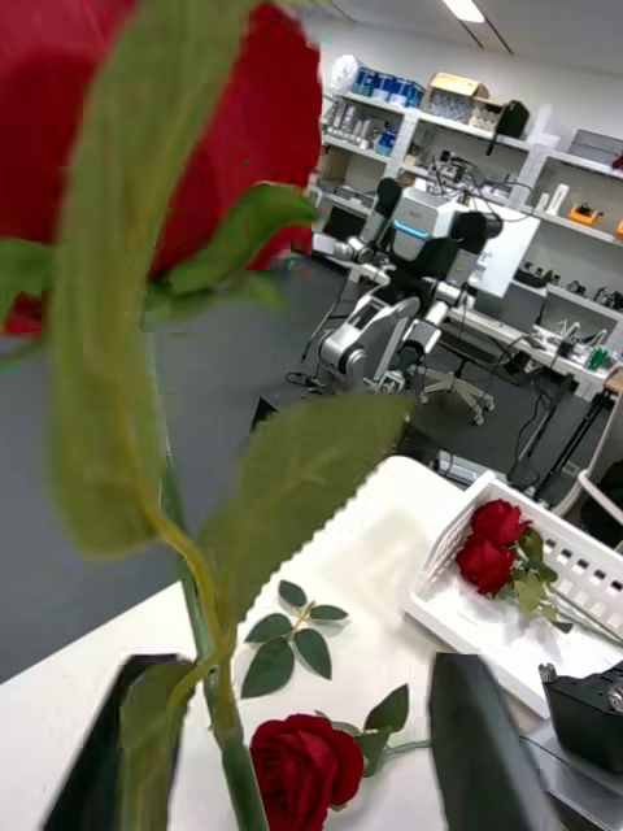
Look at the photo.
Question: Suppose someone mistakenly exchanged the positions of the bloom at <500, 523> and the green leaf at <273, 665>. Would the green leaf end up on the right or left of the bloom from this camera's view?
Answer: right

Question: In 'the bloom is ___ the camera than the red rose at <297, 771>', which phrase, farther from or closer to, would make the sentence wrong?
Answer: closer to

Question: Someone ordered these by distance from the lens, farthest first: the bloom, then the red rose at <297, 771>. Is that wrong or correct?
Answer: correct

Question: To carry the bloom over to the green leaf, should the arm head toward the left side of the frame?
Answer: yes

